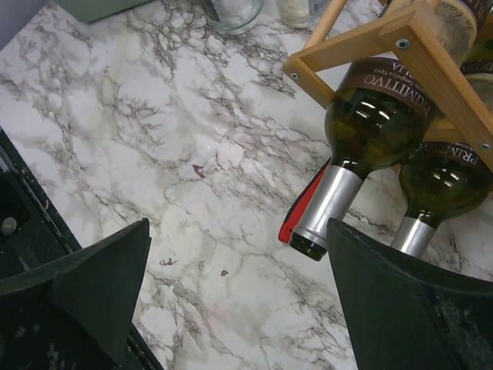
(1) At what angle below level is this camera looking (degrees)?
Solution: 70°
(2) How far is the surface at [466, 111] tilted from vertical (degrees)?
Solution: 2°
